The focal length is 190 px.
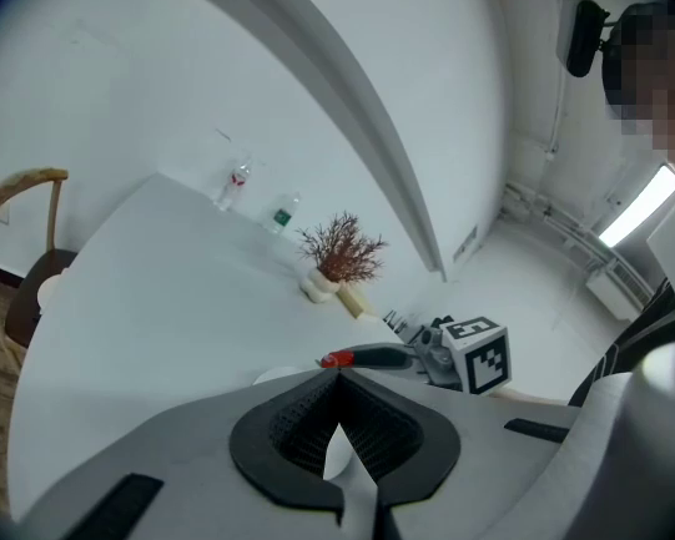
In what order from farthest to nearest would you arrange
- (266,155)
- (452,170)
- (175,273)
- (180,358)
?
(452,170), (266,155), (175,273), (180,358)

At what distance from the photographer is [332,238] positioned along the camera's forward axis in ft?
1.635

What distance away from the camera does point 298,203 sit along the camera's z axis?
34.29 inches

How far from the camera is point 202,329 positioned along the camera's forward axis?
0.681 ft

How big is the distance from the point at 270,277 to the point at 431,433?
473 millimetres

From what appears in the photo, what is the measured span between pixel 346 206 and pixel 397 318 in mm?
2150

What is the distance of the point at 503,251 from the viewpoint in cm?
252.2

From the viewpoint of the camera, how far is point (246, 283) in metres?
0.372

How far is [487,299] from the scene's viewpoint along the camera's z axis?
8.176ft

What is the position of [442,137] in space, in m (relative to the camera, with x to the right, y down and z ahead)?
(0.619, -0.786, 0.910)

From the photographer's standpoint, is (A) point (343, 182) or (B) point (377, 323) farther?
(A) point (343, 182)

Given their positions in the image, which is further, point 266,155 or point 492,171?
point 492,171

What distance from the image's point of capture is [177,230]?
0.330 m

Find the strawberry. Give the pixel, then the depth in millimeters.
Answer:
(333, 362), 198 millimeters

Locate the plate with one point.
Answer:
[281,373]

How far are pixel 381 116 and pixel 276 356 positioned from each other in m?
0.967

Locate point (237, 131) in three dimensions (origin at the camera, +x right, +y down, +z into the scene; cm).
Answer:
(-35.3, -50.0, 54.3)

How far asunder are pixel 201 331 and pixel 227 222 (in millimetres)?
469

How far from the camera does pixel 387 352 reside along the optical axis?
0.753 feet
